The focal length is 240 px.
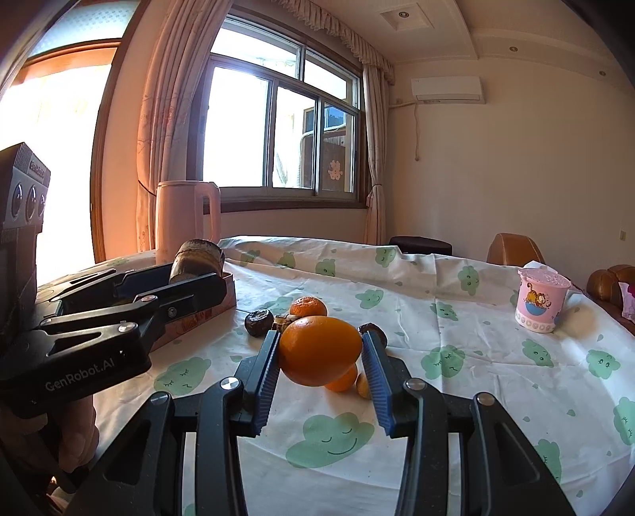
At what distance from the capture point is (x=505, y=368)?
7.84 inches

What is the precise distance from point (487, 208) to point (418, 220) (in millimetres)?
775

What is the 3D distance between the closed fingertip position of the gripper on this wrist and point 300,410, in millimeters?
85

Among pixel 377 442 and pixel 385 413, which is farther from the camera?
pixel 377 442

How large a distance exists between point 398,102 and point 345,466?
306.3cm

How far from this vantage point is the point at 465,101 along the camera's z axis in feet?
5.623

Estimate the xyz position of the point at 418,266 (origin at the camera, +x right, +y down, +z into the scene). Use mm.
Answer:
(187, -13, 439)

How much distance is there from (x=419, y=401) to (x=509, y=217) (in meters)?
2.547

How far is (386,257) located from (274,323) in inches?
11.86

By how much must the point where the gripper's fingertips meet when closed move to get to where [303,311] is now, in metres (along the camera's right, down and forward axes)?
(-0.022, 0.009, 0.159)

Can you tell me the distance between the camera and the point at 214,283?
0.414 ft

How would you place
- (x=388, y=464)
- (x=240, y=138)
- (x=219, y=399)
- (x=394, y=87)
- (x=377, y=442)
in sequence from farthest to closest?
1. (x=394, y=87)
2. (x=240, y=138)
3. (x=377, y=442)
4. (x=388, y=464)
5. (x=219, y=399)

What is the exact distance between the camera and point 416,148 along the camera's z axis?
88.21 inches

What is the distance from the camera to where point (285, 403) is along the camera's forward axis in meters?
0.177

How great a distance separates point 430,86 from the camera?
5.955ft

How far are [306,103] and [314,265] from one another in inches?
73.76

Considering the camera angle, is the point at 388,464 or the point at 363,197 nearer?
the point at 388,464

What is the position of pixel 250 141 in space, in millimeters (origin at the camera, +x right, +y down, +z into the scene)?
(-475, -903, 1440)

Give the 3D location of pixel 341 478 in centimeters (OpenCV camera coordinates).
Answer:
(1.3, 12.6, 11.0)

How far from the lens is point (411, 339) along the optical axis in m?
0.274

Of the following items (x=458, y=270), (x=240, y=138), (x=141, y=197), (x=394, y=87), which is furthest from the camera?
(x=394, y=87)

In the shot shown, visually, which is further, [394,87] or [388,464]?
[394,87]

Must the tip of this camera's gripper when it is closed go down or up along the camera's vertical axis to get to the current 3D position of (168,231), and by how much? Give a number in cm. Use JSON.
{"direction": "up", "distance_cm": 13.7}

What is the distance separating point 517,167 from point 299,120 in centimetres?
207.9

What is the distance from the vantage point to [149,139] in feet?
2.630

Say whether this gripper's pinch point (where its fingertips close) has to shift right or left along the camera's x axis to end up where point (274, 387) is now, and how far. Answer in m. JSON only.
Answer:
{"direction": "left", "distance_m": 0.020}

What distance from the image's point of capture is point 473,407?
0.202 feet
